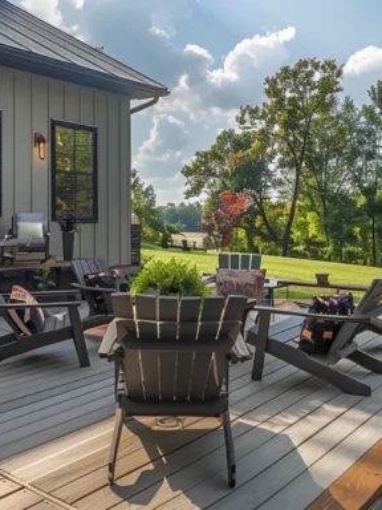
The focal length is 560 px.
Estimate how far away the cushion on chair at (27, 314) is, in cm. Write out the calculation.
Edges: (14, 285), (40, 332)
True size ≈ 39.9 cm
Size in pixels = √((40 - 14)² + (332 - 285)²) = 54 px
Distance = focal length × true size / size in pixels = 560 × 39.9 / 54 = 413.8 cm
